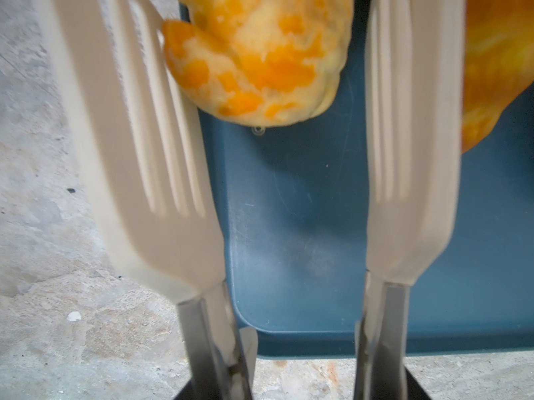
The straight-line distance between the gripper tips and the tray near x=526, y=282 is 167 millimetres.
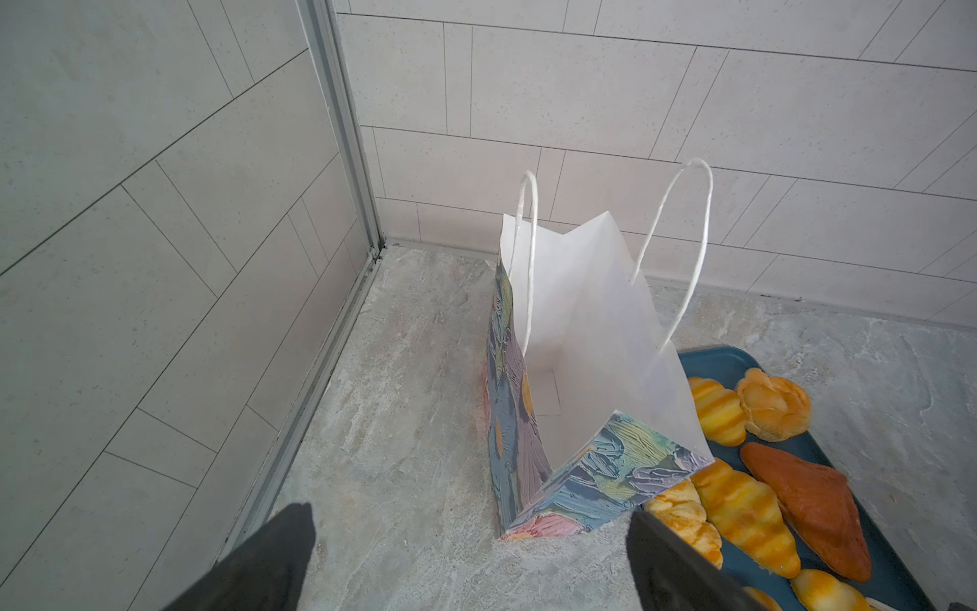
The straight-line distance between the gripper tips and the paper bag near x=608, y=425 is 143 millimetres.
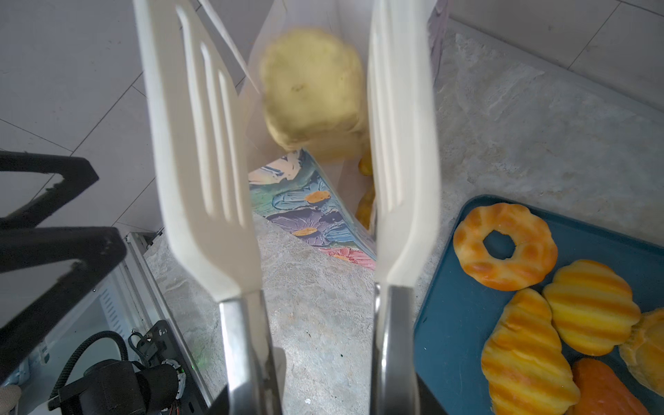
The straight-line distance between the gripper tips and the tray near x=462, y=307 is 288 millimetres.
